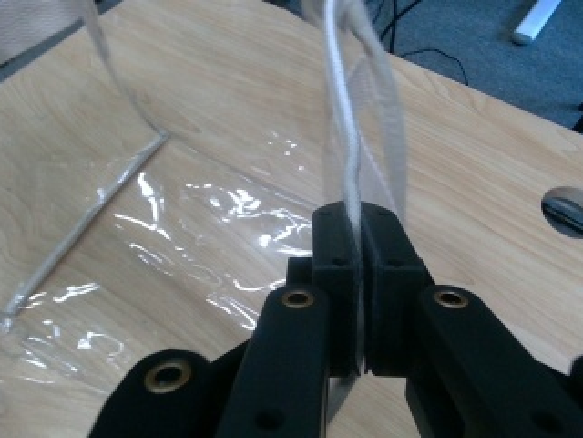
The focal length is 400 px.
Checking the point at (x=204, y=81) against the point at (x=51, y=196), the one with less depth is the point at (x=51, y=196).
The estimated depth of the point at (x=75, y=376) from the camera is 282 millimeters.
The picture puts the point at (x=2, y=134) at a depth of 407 millimeters.
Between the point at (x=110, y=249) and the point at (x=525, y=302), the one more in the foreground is the point at (x=525, y=302).
